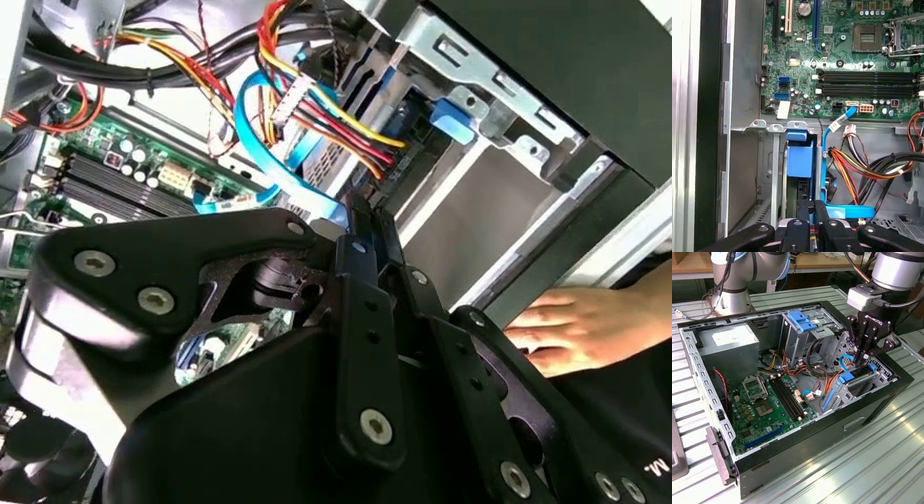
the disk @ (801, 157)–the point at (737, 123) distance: 10.8 cm
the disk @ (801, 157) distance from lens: 17.7 cm
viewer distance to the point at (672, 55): 36.2 cm
